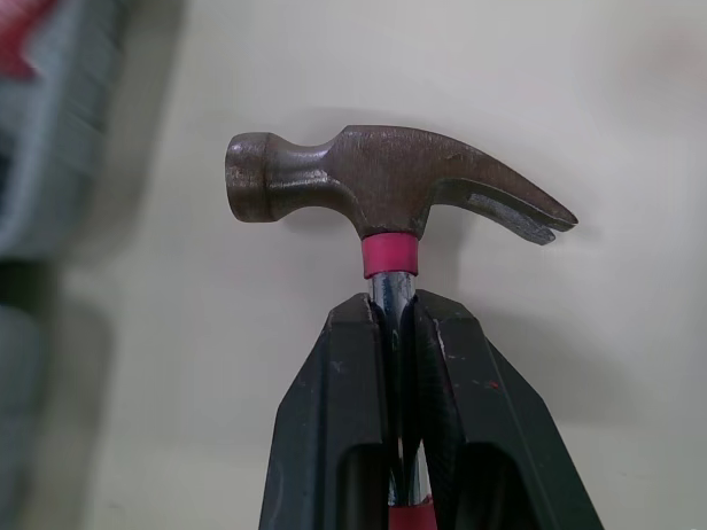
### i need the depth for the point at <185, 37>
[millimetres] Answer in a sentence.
It's about 125 mm away.

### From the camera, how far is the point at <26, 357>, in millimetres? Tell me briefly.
Roughly 105 mm from the viewpoint.

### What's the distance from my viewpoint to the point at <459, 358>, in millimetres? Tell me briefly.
71 mm, roughly.

